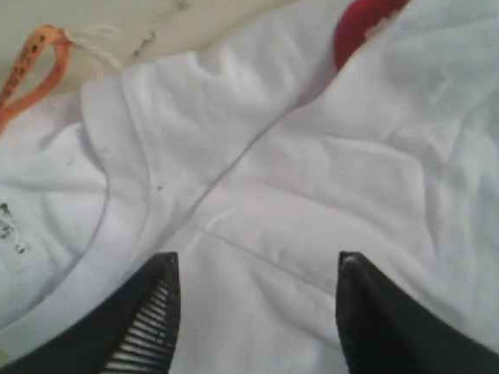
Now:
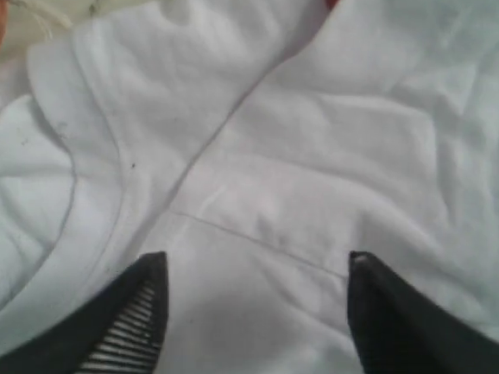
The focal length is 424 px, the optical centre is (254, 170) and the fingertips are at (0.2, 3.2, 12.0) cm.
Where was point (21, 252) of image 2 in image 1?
[53, 260]
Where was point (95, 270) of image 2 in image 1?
[117, 278]
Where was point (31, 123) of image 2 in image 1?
[77, 147]
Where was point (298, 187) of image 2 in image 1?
[300, 214]
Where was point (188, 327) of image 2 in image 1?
[194, 335]
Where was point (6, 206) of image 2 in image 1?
[46, 217]
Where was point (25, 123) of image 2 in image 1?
[72, 147]
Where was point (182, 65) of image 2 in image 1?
[212, 106]
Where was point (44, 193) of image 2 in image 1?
[80, 207]
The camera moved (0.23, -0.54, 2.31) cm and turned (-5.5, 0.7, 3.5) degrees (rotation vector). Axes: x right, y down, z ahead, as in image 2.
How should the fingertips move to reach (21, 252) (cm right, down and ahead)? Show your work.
In image 1: (53, 260)
Lens distortion: small
Corrected for the turn = (53, 260) rotated by (5.5, -0.7, -3.5) degrees = (55, 231)
Shift in x = 55 − 21 = 34 px
Pixels from centre = 55 − 254 = -199 px
Depth = (focal length × move right − pixels from centre × move ahead) ÷ shift = (424 × 0.23 − (-199) × 2.31) ÷ 34 = (97.52 − (-459.69)) ÷ 34 = 557.21 ÷ 34 = 16.4 cm
Right of the camera = (x − centre x) × depth ÷ focal length = (21 − 254) × 16.4 ÷ 424 = -9.0 cm
Down from the camera = (y − centre y) × depth ÷ focal length = (252 − 170) × 16.4 ÷ 424 = 3.2 cm
Offset = (right, down, depth) − fingertips = (-9.0, 3.2, 16.4) − (0.2, 3.2, 12.0) = (-9.2, 0.0, 4.4) cm
Between the fingers? no
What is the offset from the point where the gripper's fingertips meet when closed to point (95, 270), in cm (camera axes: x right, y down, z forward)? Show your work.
In image 1: (117, 278)
Lens distortion: small
Corrected for the turn = (117, 278) rotated by (5.5, -0.7, -3.5) degrees = (120, 244)
Shift in y = 244 − 270 = -26 px
Pixels from centre = 244 − 170 = 74 px
Depth = (focal length × move down − pixels from centre × move ahead) ÷ shift = (424 × (-0.54) − 74 × 2.31) ÷ (-26) = (-228.96 − 170.94) ÷ (-26) = -399.9 ÷ (-26) = 15.4 cm
Right of the camera = (x − centre x) × depth ÷ focal length = (95 − 254) × 15.4 ÷ 424 = -5.8 cm
Down from the camera = (y − centre y) × depth ÷ focal length = (270 − 170) × 15.4 ÷ 424 = 3.6 cm
Offset = (right, down, depth) − fingertips = (-5.8, 3.6, 15.4) − (0.2, 3.2, 12.0) = (-6.0, 0.4, 3.4) cm
Between the fingers? no
